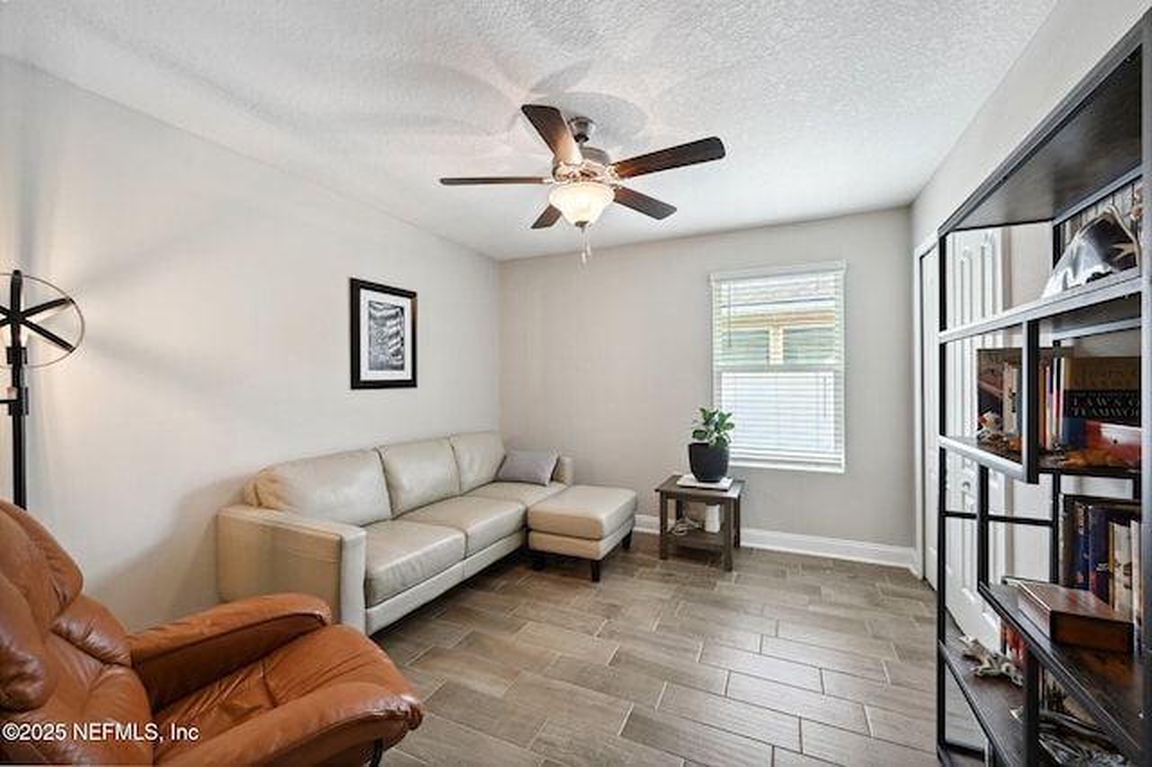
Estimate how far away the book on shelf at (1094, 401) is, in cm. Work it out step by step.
Opposite edges: (1083, 356), (1083, 448)
Actual span ~ 22.6 cm
Span in pixels = 448 - 356 = 92 px
Focal length ~ 470 px
Depth = focal length * actual span / span in pixels = 470 * 22.6 / 92 = 115.5 cm
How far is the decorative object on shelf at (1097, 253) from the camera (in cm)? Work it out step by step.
Opposite edges: (1045, 285), (1140, 252)
Actual span ~ 21.7 cm
Span in pixels = sqrt((1140 - 1045)**2 + (285 - 252)**2) = 101 px
Depth = focal length * actual span / span in pixels = 470 * 21.7 / 101 = 101.0 cm
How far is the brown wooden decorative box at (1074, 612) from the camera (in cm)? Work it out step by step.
Opposite edges: (1021, 606), (1133, 630)
Actual span ~ 24.0 cm
Span in pixels = sqrt((1133 - 1021)**2 + (630 - 606)**2) = 115 px
Depth = focal length * actual span / span in pixels = 470 * 24.0 / 115 = 98.1 cm
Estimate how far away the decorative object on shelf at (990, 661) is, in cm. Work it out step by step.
Opposite edges: (960, 648), (1022, 682)
Actual span ~ 21.6 cm
Span in pixels = sqrt((1022 - 960)**2 + (682 - 648)**2) = 71 px
Depth = focal length * actual span / span in pixels = 470 * 21.6 / 71 = 143.0 cm
